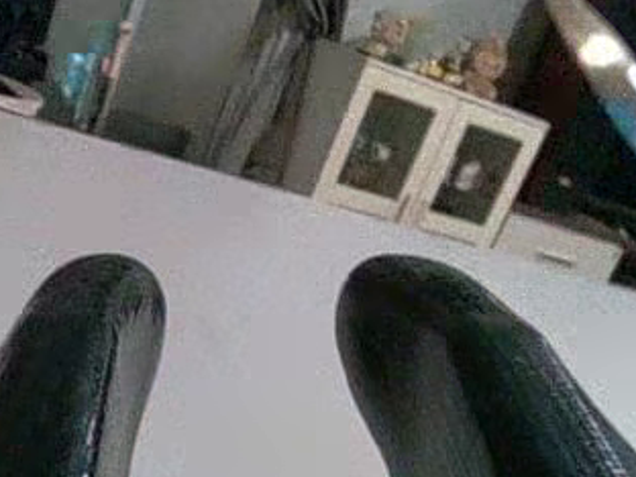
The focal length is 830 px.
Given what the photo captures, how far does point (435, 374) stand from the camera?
0.275 ft

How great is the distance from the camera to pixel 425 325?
0.289 feet

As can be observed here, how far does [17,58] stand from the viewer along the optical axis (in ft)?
3.36

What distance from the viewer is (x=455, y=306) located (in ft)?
0.29

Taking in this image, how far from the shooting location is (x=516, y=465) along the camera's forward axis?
67mm

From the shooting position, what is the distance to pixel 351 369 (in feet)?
0.35

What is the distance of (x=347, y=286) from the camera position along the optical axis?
0.352 feet

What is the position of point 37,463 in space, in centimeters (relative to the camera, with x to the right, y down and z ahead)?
(-2.1, 1.7, 6.0)

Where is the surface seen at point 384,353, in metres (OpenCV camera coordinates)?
(0.007, 0.013, 0.097)

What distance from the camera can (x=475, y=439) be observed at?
0.234 feet

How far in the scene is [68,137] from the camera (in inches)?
30.53

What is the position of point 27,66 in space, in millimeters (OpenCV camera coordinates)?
(-381, -227, 1052)
